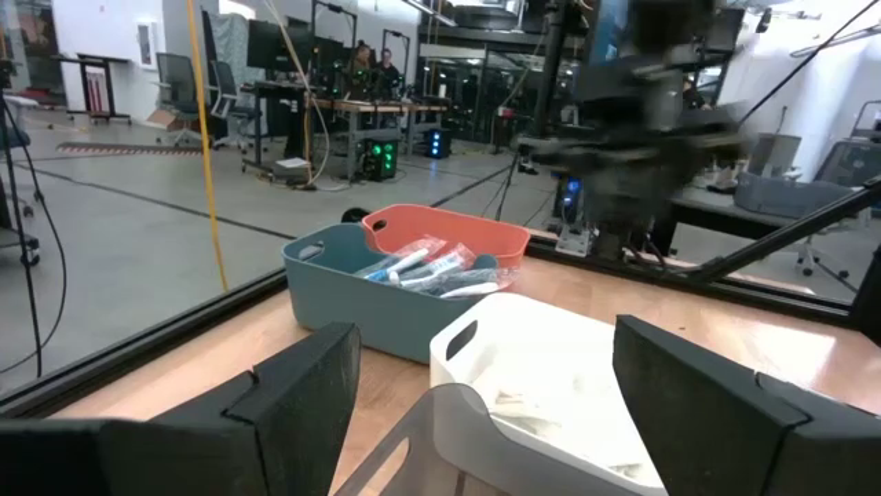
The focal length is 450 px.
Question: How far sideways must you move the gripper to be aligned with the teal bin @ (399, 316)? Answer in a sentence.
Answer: The side offset from the fingertips to the teal bin @ (399, 316) works out to 5.0 cm to the left.

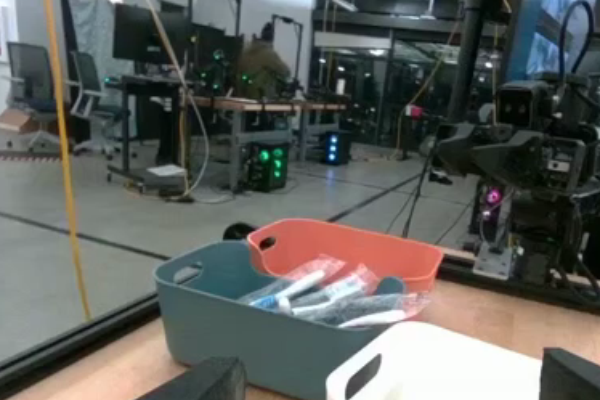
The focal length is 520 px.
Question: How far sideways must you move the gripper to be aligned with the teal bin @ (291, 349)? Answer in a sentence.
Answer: The side offset from the fingertips to the teal bin @ (291, 349) works out to 5.0 cm to the left.

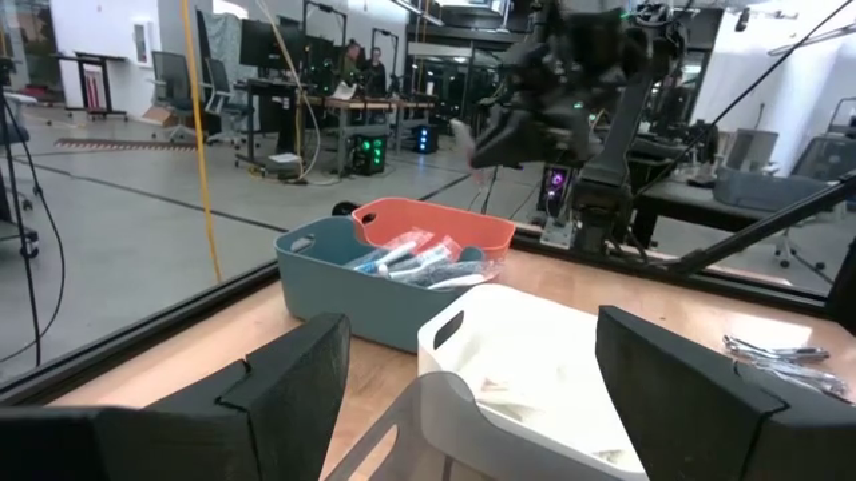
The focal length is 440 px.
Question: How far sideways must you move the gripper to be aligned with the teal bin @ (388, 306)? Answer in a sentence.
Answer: The side offset from the fingertips to the teal bin @ (388, 306) works out to 5.0 cm to the left.

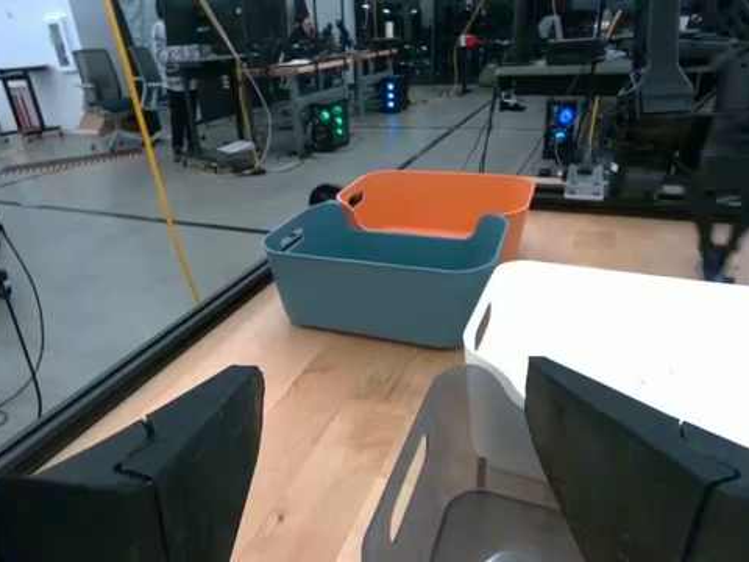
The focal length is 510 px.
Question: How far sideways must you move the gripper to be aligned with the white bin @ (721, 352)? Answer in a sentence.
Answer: The side offset from the fingertips to the white bin @ (721, 352) works out to 24.0 cm to the right.

